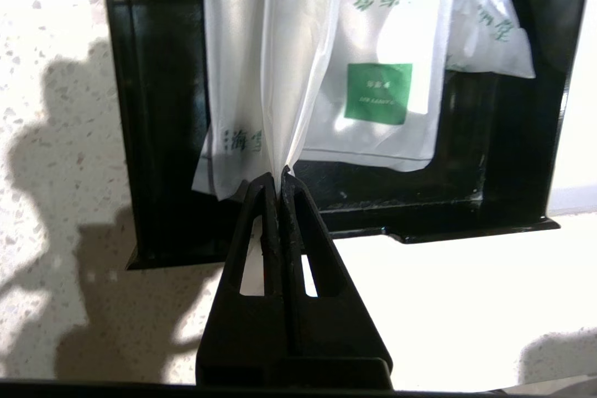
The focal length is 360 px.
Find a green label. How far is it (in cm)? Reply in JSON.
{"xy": [378, 93], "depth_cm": 17.1}
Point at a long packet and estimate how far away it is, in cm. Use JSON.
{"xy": [273, 82], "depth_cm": 14.4}
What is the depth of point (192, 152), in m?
0.192
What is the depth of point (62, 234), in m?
0.200
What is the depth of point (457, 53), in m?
0.172
